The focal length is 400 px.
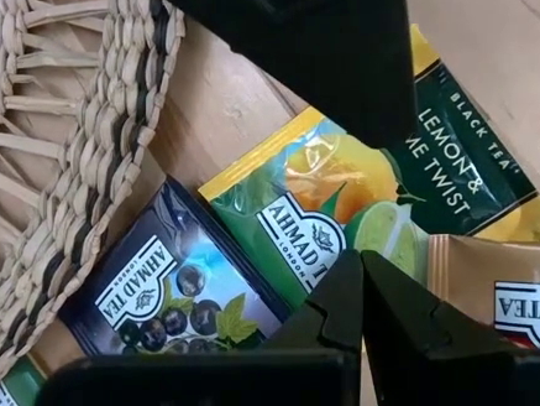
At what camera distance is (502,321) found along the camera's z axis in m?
0.076

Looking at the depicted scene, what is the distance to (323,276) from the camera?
0.086 metres

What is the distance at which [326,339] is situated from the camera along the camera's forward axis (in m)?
0.060

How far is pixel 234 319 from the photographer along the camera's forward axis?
0.099 m

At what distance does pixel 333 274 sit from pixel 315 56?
0.047m

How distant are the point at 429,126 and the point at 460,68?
0.014 meters

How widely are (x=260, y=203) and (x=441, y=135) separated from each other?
0.145 ft

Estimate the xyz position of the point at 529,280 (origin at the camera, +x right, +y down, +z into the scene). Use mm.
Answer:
(53, 16, 75)

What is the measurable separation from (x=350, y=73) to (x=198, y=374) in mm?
49

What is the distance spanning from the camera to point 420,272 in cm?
8.5

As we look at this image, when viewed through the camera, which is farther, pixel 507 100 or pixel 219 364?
pixel 507 100

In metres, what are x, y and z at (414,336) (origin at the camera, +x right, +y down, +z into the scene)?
(0.022, 0.021, 0.060)

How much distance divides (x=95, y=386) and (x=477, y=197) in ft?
0.247

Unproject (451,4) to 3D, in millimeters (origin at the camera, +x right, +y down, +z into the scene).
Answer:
(39, -43, 81)

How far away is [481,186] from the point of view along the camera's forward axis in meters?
0.080

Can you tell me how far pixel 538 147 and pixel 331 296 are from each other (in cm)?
5.2

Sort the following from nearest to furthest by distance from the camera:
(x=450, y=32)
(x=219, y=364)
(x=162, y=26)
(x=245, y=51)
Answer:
(x=219, y=364)
(x=245, y=51)
(x=450, y=32)
(x=162, y=26)

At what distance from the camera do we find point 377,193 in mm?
90

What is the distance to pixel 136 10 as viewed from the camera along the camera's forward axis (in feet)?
0.340

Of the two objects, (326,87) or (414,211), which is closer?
(326,87)

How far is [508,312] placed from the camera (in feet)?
0.250

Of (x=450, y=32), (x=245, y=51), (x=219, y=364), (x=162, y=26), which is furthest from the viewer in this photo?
(x=162, y=26)
